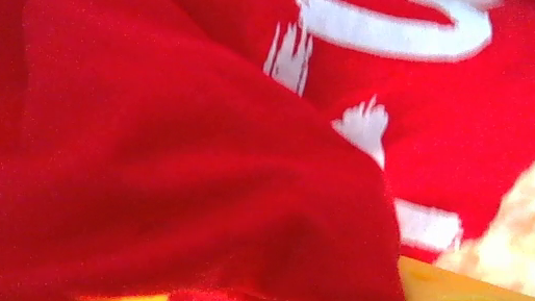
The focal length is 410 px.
Query: What's the fingertip-to-target distance if the target is the cloth at 154,89 (inches)?
Result: ~1.9 in
